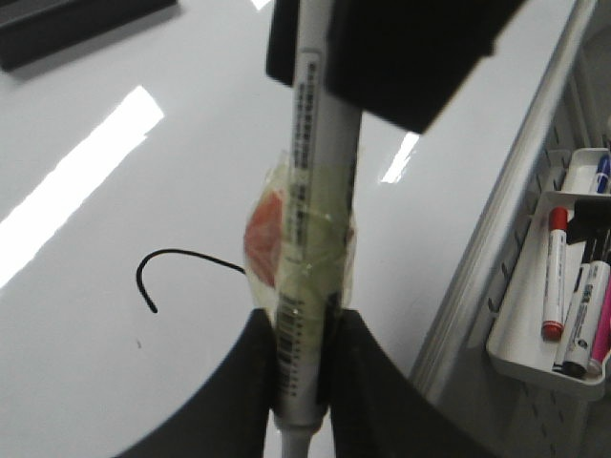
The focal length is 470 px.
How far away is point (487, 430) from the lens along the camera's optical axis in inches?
16.11

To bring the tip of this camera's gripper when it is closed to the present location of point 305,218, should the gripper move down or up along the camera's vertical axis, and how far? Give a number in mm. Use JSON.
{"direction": "up", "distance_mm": 31}

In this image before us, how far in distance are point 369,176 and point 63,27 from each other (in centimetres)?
19.5

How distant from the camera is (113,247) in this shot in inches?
8.88

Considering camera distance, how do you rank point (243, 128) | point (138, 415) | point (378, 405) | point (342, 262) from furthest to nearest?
point (243, 128) > point (138, 415) > point (342, 262) > point (378, 405)

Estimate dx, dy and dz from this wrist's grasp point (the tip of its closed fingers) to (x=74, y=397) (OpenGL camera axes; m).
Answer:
(-0.094, -0.043, -0.078)

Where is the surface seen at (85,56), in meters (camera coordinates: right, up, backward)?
(-0.129, 0.089, -0.277)

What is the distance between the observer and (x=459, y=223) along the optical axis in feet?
0.932

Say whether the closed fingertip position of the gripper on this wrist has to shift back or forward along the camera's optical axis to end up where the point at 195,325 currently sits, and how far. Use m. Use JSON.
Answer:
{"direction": "forward", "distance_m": 0.100}

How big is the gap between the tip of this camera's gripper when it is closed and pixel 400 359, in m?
0.132

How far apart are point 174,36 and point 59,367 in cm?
20.2

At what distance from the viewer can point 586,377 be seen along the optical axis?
35.7 cm

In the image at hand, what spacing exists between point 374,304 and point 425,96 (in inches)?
6.54

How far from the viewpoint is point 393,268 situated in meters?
0.252

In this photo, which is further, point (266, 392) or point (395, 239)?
point (395, 239)

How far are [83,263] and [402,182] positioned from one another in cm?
17.6

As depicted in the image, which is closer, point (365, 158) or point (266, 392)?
point (266, 392)

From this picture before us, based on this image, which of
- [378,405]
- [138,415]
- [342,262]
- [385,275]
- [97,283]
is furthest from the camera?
[385,275]

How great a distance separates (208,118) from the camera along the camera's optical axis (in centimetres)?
27.3

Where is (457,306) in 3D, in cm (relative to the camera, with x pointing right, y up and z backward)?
(8.3, -5.3, -25.9)

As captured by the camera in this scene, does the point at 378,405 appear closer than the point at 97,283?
Yes

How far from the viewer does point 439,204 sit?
281mm

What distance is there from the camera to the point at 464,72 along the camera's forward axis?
0.288 feet

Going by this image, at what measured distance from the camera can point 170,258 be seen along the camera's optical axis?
22.9cm

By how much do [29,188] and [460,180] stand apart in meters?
0.239

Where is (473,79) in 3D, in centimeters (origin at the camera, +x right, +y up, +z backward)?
(12.1, 9.4, -34.3)

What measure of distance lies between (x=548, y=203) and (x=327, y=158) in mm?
479
